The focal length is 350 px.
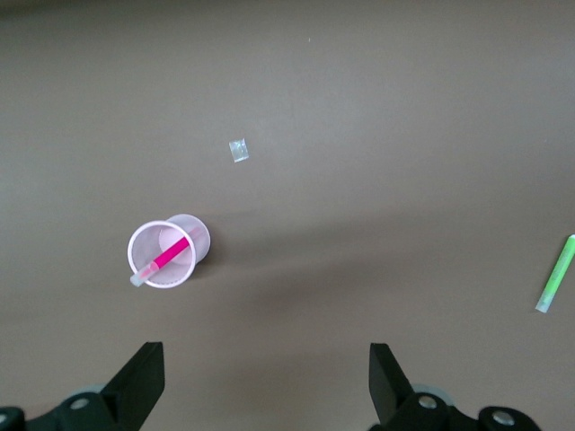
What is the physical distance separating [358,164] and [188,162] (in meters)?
0.260

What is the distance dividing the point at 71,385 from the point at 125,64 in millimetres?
533

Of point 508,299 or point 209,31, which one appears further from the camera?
point 508,299

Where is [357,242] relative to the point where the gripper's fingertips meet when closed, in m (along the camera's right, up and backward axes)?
(0.115, 0.025, -0.384)

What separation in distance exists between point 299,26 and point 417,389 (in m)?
0.607

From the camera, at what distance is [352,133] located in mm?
523

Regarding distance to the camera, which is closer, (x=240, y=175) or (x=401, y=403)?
(x=401, y=403)

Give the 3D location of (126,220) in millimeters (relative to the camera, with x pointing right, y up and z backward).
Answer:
(-257, -2, -544)

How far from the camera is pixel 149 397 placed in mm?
136

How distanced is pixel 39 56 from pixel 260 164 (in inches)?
14.21

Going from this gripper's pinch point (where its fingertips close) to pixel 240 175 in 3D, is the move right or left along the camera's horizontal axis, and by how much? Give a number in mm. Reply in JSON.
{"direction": "left", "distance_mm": 66}

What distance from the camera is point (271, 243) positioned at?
1.800 feet

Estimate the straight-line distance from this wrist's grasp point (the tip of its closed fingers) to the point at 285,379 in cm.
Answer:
46.5

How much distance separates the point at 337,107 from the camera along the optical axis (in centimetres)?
51.8

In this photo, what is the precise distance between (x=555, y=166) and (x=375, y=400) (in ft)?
1.842

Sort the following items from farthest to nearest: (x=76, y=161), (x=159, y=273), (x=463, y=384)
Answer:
1. (x=463, y=384)
2. (x=76, y=161)
3. (x=159, y=273)

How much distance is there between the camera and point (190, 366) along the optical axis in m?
0.579

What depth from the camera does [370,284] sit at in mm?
557

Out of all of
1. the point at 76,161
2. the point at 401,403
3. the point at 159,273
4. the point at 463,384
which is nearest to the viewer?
the point at 401,403

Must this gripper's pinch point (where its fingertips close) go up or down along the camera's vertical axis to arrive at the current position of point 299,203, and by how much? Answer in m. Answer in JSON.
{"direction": "up", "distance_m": 0.087}

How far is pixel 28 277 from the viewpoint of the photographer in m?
0.558

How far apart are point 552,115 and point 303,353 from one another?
53.3cm

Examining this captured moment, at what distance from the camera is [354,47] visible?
0.505 metres

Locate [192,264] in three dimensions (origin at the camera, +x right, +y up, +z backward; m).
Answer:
(-0.128, -0.059, -0.455)

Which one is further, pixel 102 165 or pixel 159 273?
pixel 102 165

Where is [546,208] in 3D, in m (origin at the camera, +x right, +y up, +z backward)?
(0.401, 0.017, -0.539)

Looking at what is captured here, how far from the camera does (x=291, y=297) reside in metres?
0.561
